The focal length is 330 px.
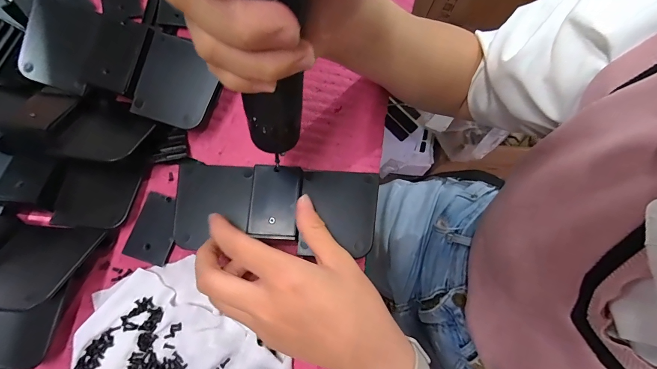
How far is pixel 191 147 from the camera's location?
299 mm

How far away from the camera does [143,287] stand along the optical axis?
269 mm

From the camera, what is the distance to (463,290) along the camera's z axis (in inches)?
15.10

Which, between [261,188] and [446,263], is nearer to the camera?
[261,188]

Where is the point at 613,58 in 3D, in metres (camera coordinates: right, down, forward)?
(0.177, -0.078, 0.207)

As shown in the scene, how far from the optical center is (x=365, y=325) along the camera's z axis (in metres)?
0.208

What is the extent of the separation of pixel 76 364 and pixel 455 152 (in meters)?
0.819

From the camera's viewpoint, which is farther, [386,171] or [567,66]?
[386,171]

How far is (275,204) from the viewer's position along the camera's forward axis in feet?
0.863

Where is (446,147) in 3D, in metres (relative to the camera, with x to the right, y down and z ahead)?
(0.305, -0.094, 0.856)

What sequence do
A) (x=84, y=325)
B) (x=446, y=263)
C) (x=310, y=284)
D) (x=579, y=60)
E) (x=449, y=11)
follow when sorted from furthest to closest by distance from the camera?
(x=449, y=11)
(x=446, y=263)
(x=84, y=325)
(x=579, y=60)
(x=310, y=284)

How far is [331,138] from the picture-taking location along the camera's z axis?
307mm

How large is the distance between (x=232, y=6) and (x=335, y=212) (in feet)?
0.592

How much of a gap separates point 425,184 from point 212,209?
1.205 feet

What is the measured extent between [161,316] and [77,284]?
0.076 meters

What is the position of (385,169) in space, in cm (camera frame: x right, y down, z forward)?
(17.2, -4.6, 100.0)

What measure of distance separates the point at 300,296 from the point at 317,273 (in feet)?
0.057

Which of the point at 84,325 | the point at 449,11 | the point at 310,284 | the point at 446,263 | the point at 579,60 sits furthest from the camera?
the point at 449,11

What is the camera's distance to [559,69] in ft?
0.788

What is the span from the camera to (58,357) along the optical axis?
260 millimetres

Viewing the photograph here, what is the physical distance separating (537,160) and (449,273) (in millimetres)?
193

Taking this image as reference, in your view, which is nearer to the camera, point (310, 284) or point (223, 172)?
point (310, 284)

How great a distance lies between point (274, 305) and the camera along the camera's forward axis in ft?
0.669
